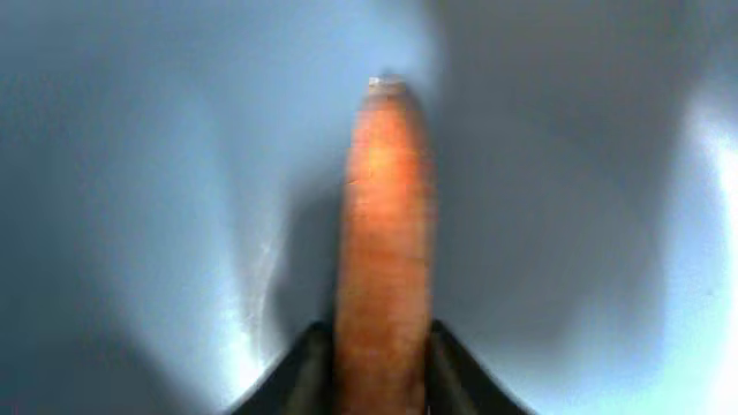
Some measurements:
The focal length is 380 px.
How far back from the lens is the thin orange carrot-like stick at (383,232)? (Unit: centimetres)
The thin orange carrot-like stick at (383,232) sits 8.2 cm from the camera.

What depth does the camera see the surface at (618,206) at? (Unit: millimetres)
Along the camera's viewing axis, the surface at (618,206) is 105 mm out.

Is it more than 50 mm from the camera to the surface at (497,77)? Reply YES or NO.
YES.

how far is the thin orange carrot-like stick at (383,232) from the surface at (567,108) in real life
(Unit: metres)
The straight-line distance between the surface at (567,108) and the thin orange carrot-like stick at (383,232) is 0.062 m.

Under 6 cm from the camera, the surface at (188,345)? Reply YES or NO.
NO.

